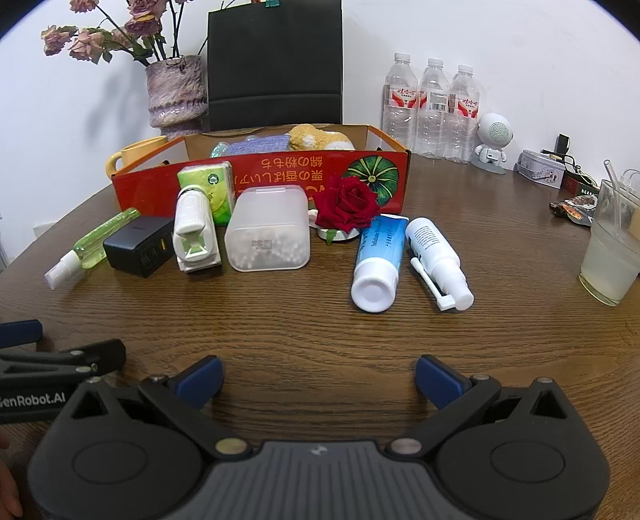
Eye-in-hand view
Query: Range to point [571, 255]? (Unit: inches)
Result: 10 inches
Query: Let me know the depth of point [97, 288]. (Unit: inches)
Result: 8 inches
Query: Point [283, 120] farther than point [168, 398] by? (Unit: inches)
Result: 16 inches
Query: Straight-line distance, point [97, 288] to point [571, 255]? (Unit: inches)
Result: 20 inches
